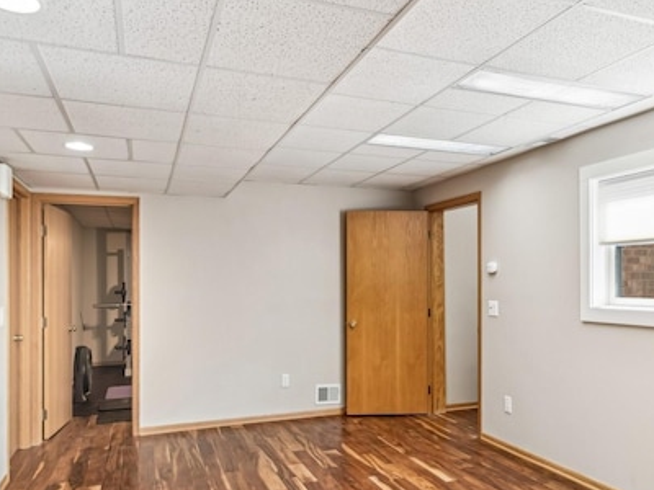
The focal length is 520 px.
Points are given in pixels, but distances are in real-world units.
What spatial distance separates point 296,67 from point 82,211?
526 centimetres

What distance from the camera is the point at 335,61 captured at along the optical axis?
2.22 meters

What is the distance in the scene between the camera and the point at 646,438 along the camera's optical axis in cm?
285

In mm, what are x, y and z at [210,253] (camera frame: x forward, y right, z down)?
(4947, -1107, 100)

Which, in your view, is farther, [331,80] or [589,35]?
[331,80]

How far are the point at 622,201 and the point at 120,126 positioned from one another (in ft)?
9.83

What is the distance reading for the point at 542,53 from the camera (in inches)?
86.8

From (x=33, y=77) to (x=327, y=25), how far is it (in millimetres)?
1317

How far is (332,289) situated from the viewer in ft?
17.3

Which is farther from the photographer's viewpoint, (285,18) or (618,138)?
(618,138)

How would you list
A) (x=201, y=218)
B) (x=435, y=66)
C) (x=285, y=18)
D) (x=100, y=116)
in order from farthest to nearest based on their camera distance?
(x=201, y=218) > (x=100, y=116) > (x=435, y=66) > (x=285, y=18)

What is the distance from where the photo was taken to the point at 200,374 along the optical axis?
189 inches

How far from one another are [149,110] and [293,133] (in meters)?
0.93

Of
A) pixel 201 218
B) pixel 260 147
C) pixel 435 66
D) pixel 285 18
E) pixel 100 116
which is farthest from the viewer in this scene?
pixel 201 218

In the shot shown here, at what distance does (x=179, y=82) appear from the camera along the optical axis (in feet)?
7.92

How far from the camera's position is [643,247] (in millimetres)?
3218

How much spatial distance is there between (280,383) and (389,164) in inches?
92.7

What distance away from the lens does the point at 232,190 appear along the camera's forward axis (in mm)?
4944

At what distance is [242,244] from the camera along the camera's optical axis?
505 centimetres

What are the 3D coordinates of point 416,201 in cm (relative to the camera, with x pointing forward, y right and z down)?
(557, 95, -45)

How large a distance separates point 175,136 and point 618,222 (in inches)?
109

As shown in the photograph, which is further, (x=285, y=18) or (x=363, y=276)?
(x=363, y=276)

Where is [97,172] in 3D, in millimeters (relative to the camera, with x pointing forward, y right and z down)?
(4048, -1746, -539)
